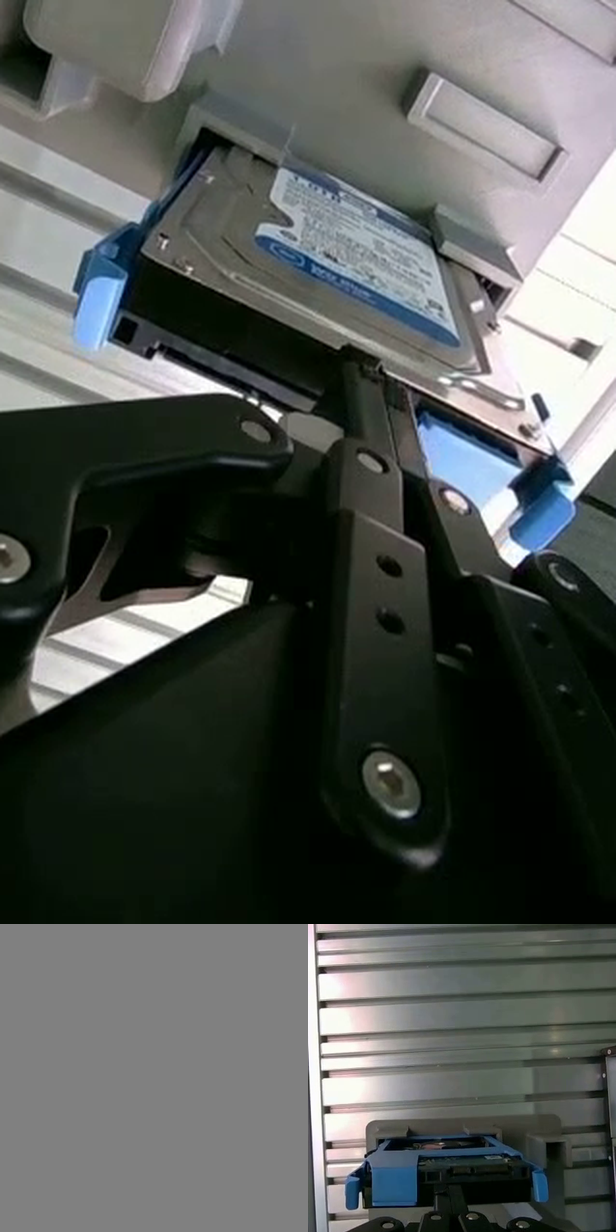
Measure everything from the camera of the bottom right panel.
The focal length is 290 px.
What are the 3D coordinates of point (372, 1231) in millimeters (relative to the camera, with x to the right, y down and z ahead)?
(-30, 52, 93)

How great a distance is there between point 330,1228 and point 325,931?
13.18 inches

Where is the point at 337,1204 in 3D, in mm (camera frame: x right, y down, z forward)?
(-137, 140, 304)

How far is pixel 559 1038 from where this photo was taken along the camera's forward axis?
0.346 meters

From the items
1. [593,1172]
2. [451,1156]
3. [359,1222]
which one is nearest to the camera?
[451,1156]

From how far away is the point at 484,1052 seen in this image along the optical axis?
0.335m

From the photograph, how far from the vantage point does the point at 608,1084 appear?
34.1 centimetres

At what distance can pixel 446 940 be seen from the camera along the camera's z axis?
13.18 inches

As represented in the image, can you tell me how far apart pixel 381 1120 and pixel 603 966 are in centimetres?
31.3

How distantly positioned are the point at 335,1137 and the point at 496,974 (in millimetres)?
261

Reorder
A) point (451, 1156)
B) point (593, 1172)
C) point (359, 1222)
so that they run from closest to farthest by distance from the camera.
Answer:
point (451, 1156) → point (359, 1222) → point (593, 1172)

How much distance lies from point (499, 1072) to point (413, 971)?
0.152 meters

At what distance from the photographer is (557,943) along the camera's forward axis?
13.86 inches

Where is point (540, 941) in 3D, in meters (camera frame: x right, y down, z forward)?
(0.091, -0.160, 0.349)

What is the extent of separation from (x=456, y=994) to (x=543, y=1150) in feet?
0.631

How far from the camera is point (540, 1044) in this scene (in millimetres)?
343

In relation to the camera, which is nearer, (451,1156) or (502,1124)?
(451,1156)

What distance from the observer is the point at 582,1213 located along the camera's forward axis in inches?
13.35

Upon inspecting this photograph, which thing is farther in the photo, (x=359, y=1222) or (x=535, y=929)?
(x=535, y=929)

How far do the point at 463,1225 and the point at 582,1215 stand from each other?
0.957 feet

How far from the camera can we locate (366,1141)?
1.005ft

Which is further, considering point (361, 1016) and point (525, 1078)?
point (525, 1078)

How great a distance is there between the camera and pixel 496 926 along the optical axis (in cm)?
34.3
